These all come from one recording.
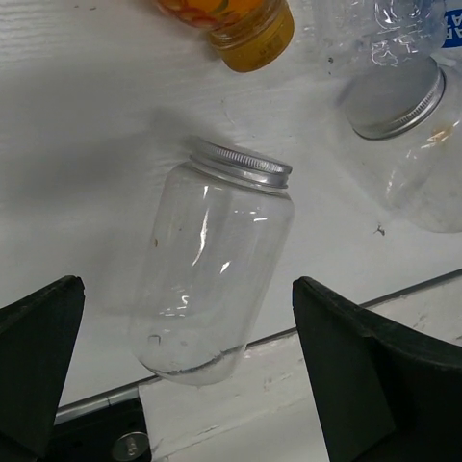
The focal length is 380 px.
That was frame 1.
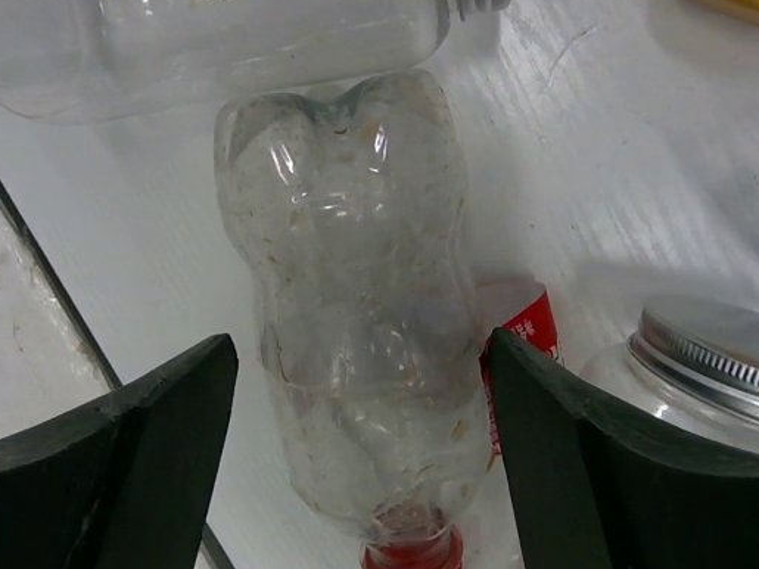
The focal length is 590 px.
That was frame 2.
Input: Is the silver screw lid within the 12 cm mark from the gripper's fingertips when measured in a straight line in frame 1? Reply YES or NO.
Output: NO
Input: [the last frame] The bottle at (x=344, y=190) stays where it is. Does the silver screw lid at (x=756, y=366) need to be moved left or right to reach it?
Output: Left
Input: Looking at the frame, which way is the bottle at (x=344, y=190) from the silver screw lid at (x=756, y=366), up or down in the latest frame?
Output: Up
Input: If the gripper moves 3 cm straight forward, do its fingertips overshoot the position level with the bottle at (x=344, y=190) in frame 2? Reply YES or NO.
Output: YES
